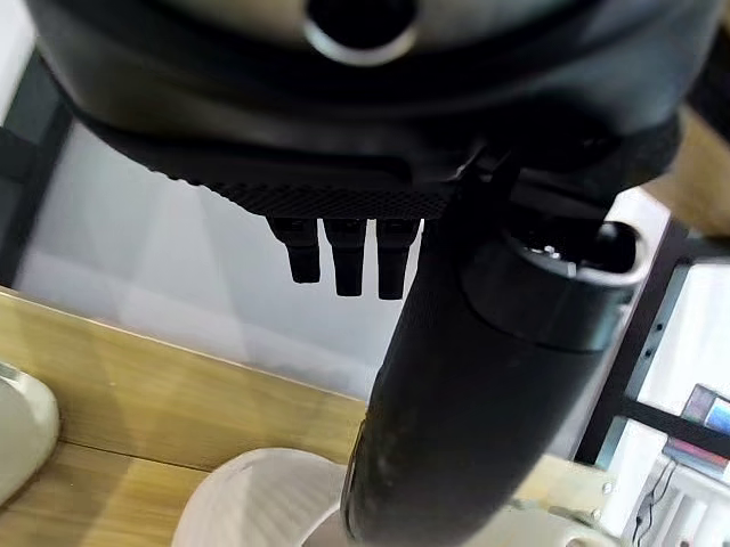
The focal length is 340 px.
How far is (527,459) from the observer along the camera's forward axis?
2.84 inches

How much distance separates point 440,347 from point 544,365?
0.059ft

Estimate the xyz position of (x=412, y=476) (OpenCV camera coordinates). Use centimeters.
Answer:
(0.7, 4.3, 7.8)

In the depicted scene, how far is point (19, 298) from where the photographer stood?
20.6 centimetres

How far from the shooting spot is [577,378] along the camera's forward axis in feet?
0.21

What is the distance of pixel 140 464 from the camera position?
0.22 metres

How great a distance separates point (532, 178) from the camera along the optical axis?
0.05 m

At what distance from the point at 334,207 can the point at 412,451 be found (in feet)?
0.19

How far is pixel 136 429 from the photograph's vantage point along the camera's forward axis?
0.23m

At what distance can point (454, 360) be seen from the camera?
64 mm

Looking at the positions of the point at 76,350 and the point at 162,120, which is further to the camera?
the point at 76,350

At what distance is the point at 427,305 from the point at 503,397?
22 mm

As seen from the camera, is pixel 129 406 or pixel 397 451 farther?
pixel 129 406

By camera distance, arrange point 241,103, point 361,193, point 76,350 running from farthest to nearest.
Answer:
1. point 76,350
2. point 361,193
3. point 241,103

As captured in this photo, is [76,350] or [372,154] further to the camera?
[76,350]

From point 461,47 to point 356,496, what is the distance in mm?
102

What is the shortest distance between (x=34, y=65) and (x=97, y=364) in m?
0.18

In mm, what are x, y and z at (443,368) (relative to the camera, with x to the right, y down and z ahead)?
(12, 16, 65)

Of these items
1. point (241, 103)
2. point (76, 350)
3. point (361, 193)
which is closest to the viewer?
point (241, 103)

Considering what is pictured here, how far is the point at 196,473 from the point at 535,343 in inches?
10.20

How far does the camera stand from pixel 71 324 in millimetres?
214

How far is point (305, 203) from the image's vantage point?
0.269 ft

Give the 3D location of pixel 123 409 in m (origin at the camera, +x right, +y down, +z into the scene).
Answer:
(-0.168, 0.081, 0.226)
